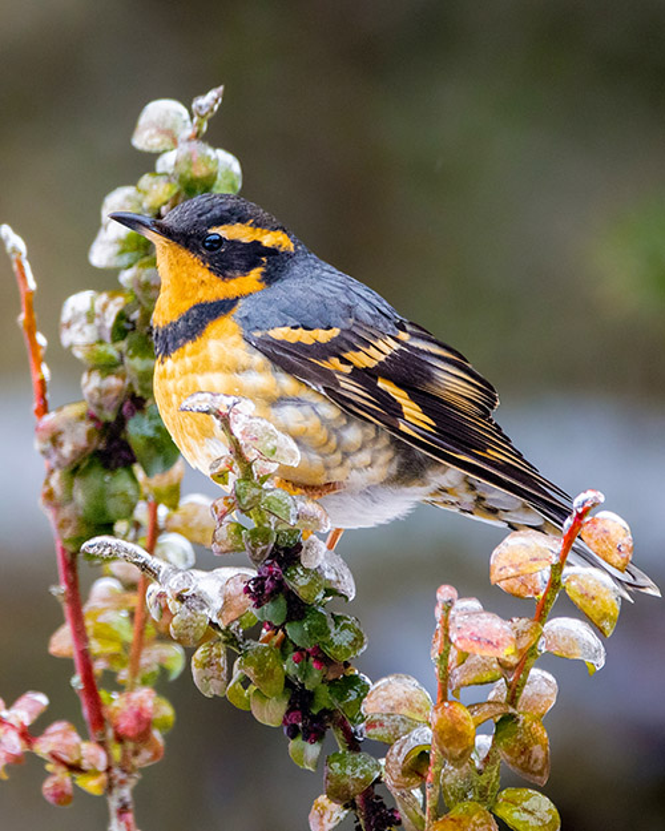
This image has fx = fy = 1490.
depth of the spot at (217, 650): 35.6 centimetres
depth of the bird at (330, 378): 48.0 centimetres
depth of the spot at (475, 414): 49.3 centimetres
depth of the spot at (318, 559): 34.9 centimetres
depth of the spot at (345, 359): 49.0 centimetres
